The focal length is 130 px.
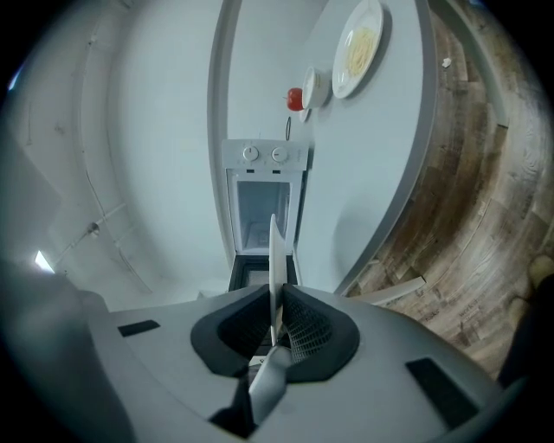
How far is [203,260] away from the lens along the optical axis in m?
1.92

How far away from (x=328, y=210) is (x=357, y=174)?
0.11 metres

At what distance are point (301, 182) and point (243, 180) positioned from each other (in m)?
0.18

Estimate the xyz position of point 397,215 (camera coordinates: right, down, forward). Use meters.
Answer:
(0.142, -0.007, 0.124)

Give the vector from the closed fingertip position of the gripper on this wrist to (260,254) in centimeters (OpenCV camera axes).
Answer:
(-6.6, 8.1, 41.7)

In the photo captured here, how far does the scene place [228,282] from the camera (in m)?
2.24

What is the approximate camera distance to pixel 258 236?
65.3 centimetres

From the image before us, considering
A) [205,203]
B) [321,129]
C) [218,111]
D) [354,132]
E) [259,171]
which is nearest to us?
[354,132]

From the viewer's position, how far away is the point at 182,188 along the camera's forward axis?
4.278 ft

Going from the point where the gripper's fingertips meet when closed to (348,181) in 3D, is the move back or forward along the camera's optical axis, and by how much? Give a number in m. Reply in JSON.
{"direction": "forward", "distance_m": 0.081}

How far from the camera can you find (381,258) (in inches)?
32.79

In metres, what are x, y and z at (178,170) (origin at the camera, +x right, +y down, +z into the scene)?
(-1.102, -0.570, 1.201)

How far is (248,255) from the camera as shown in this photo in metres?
0.51

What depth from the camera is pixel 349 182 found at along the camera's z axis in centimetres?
18.6

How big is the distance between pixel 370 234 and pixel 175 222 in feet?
6.72

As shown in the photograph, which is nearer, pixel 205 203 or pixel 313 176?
pixel 313 176

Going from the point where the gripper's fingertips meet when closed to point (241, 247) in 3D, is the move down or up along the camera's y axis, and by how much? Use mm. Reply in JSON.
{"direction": "down", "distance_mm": 47}

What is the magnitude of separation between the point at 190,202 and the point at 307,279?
5.210 ft

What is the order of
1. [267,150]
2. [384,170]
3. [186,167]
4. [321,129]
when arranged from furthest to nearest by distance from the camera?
[186,167], [267,150], [321,129], [384,170]

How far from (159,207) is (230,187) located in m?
1.73

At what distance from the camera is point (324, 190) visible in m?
0.28

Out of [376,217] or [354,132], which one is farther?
[354,132]

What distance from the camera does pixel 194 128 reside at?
3.315 ft

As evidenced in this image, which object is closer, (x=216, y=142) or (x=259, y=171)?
(x=259, y=171)

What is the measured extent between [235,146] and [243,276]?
0.42 meters

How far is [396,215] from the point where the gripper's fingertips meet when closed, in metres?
0.16

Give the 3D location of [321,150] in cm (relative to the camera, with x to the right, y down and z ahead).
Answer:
(10.5, -17.1, 28.5)
